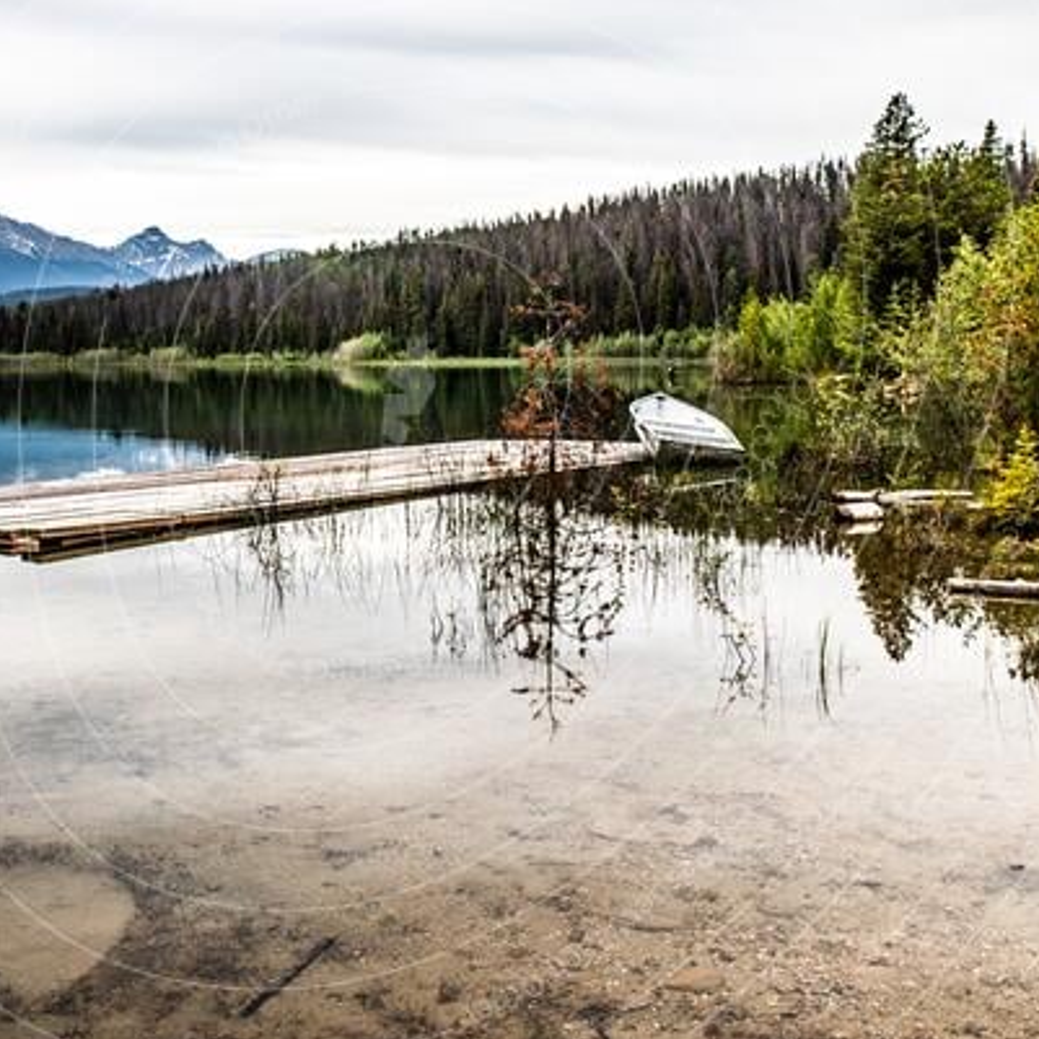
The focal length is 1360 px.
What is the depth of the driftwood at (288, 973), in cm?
441.8
